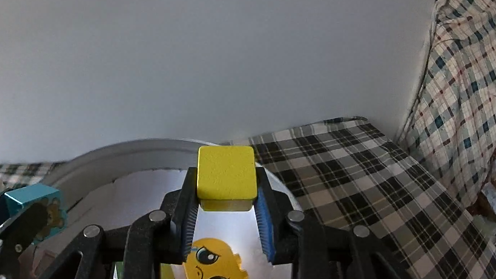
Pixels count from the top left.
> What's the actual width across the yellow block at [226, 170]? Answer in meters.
0.027 meters.
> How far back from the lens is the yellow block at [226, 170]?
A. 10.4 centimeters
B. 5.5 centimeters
A
